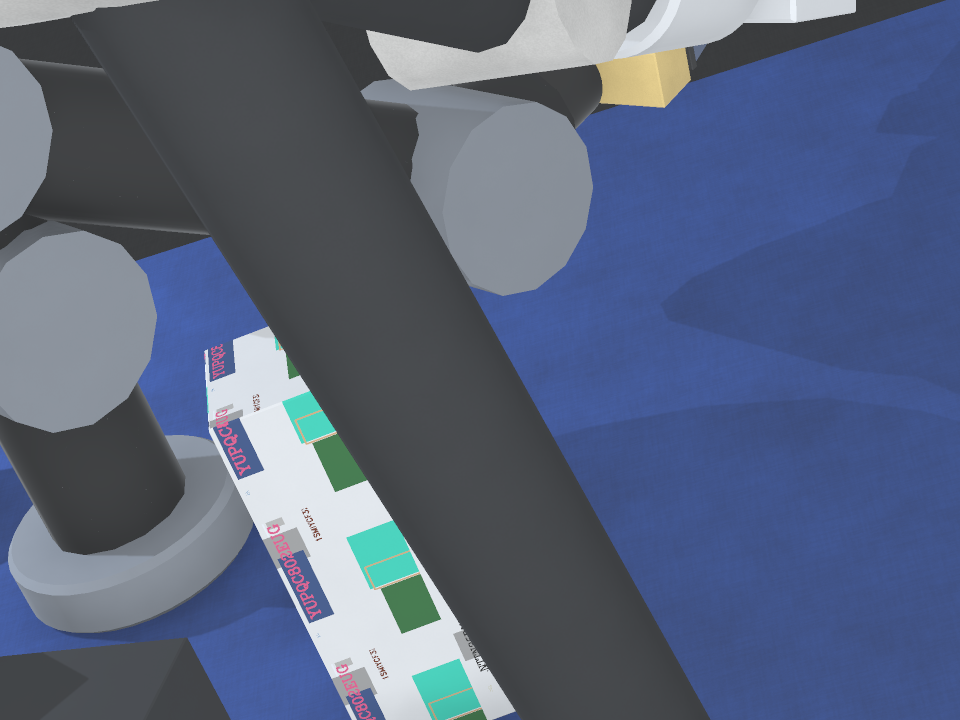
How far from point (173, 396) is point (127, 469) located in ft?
0.690

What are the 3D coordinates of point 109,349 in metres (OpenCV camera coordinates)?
(-0.192, -0.005, 1.220)

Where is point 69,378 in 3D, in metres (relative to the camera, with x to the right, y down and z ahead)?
(-0.210, 0.009, 1.208)

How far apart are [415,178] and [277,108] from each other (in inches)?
25.71

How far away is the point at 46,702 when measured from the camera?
42.51 inches

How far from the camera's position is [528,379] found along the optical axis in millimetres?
1343

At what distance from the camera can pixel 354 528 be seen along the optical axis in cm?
104.3

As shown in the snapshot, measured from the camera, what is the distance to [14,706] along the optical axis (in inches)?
42.75

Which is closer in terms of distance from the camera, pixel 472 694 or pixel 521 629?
pixel 521 629

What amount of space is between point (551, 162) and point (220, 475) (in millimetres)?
251

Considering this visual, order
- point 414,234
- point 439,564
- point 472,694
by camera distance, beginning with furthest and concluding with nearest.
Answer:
point 472,694, point 439,564, point 414,234

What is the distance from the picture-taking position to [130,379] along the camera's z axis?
123.2cm

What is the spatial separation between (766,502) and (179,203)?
335 mm

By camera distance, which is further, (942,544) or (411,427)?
(942,544)

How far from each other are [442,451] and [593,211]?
0.820m

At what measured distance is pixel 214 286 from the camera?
1.576 meters

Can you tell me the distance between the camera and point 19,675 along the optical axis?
1.105 metres

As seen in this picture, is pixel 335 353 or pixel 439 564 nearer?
pixel 335 353

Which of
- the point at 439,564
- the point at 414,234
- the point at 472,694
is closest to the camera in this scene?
the point at 414,234

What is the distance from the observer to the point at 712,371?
1286 mm

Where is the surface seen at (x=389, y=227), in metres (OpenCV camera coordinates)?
(-0.024, -0.036, 0.633)

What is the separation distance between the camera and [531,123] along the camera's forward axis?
1.257 meters

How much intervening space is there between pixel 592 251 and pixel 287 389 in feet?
1.505
